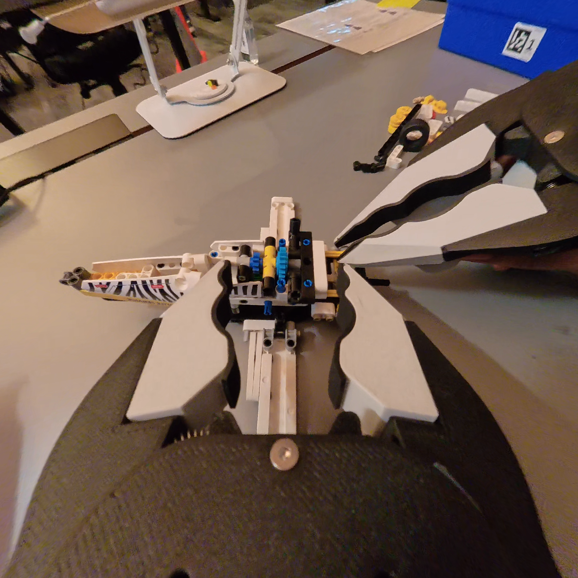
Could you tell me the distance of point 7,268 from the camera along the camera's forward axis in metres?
0.26

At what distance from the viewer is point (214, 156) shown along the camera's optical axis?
32.2 centimetres

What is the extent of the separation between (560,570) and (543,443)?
0.05 metres

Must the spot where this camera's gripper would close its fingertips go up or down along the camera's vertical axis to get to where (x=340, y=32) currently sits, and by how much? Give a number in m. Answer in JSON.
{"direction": "up", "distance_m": 0.504}

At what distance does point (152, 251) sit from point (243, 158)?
6.57 inches

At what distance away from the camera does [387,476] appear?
0.05 meters

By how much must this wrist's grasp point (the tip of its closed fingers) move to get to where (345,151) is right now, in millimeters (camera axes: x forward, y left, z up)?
(143, -68, 153)

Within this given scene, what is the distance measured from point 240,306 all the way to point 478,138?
17.1 centimetres

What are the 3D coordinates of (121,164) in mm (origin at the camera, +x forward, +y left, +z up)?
(338, 233, 173)

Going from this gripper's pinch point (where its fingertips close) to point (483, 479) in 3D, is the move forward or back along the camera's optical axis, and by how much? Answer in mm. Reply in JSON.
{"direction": "back", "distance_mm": 103}

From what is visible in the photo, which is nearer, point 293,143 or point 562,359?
point 562,359

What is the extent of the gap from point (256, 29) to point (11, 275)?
3777 mm

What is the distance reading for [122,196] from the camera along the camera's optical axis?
0.987 feet

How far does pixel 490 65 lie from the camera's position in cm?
35.9

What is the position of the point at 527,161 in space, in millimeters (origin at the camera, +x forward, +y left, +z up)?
(126, -124, 66)

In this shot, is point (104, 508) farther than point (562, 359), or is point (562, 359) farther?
point (562, 359)

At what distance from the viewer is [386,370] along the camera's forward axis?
73 millimetres

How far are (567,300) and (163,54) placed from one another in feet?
12.61

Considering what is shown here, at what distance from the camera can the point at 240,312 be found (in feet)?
0.57

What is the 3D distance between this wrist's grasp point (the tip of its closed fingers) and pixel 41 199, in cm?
37.8

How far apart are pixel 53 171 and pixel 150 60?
8.35 inches

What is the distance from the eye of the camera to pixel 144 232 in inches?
10.38

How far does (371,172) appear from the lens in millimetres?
270

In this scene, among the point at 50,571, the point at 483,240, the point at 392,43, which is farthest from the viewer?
the point at 392,43

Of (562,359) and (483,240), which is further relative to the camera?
(562,359)

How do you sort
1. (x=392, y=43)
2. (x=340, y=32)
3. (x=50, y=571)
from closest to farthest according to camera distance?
(x=50, y=571), (x=392, y=43), (x=340, y=32)

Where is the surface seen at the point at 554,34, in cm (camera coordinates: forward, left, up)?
(28.8, -31.5, 30.2)
